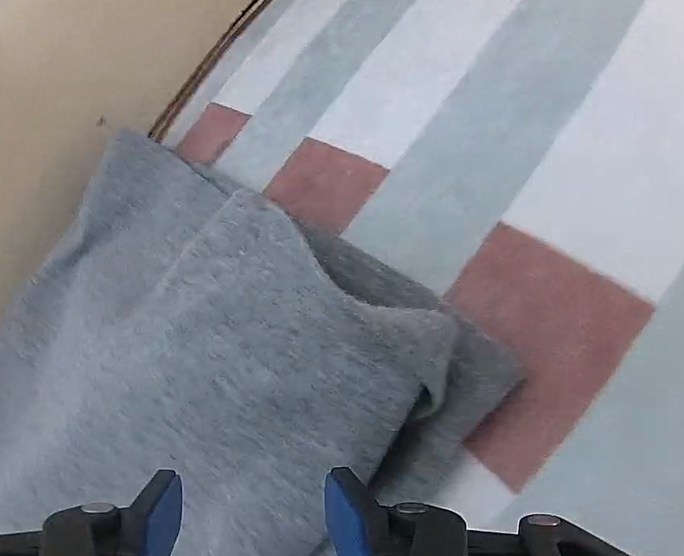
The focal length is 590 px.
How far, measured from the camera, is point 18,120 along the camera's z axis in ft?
1.127

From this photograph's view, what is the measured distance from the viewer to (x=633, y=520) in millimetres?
141

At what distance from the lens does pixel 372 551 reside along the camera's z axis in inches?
3.52

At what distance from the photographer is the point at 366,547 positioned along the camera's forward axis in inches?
3.59

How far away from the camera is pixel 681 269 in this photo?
0.531 feet

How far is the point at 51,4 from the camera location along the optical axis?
33.1 cm

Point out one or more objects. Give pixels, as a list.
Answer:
- blanket (618, 153)
- grey garment (194, 353)

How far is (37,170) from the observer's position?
0.362 metres

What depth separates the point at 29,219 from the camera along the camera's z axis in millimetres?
369

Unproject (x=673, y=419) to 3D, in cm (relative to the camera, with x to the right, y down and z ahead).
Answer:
(9.6, 3.6, 14.6)
